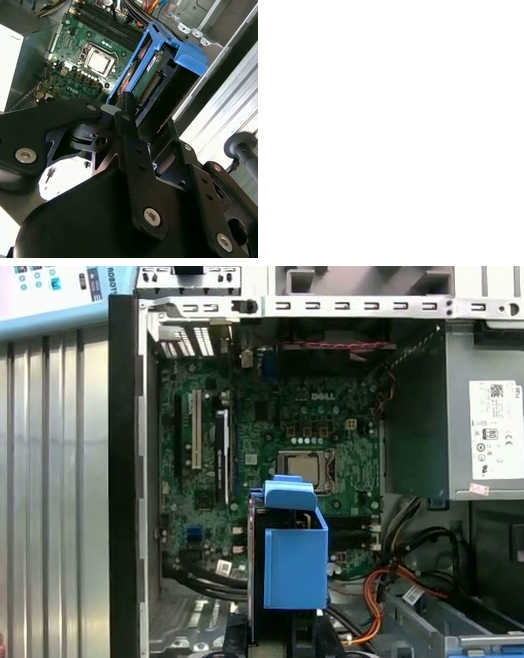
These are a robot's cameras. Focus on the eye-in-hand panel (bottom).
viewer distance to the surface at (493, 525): 0.42 meters
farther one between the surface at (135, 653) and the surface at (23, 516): the surface at (23, 516)
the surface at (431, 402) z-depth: 0.35 meters
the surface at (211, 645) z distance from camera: 0.30 meters
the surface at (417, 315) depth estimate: 0.31 meters
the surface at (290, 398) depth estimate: 0.46 meters
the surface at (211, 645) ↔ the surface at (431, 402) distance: 0.27 meters
